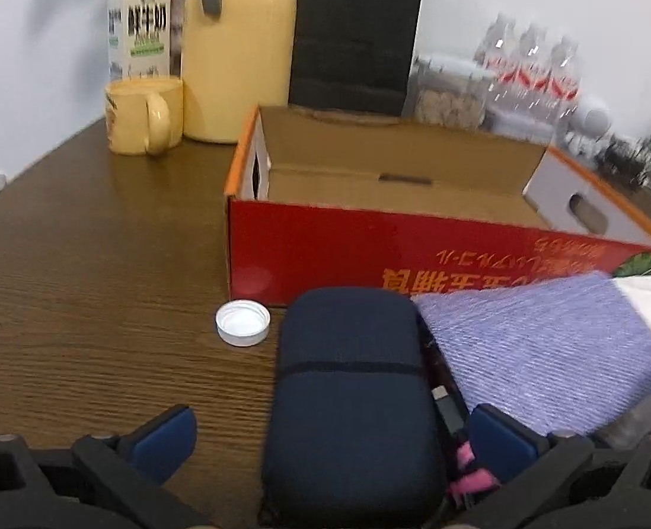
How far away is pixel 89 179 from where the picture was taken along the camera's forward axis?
0.40m

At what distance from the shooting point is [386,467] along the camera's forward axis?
0.15 m

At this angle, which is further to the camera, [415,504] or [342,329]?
[342,329]

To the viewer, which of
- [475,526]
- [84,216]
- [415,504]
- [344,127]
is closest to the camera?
[475,526]

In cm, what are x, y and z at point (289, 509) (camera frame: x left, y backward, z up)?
(1.4, -14.4, -8.9)

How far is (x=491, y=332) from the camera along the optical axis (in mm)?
191

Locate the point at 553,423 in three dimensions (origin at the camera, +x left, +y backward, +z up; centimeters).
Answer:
(-9.2, -15.3, -6.3)

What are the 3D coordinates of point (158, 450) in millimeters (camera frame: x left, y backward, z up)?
(47, -109, -51)

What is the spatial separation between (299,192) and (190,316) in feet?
0.62

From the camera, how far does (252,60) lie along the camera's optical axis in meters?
0.47

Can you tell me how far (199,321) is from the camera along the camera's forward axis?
245 millimetres

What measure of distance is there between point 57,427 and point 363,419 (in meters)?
0.14

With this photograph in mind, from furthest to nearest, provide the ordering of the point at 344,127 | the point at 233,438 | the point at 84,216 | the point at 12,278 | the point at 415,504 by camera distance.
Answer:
the point at 344,127
the point at 84,216
the point at 12,278
the point at 233,438
the point at 415,504

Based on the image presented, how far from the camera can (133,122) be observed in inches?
17.43

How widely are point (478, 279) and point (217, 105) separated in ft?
1.22

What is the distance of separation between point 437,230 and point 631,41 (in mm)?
776

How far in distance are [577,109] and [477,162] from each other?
0.39 m

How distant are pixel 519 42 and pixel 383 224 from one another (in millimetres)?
630

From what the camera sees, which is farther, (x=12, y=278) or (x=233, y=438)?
(x=12, y=278)

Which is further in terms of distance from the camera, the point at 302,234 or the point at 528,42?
the point at 528,42

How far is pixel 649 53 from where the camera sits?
0.63m

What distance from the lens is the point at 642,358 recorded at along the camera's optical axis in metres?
0.16

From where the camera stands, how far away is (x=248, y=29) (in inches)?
17.59
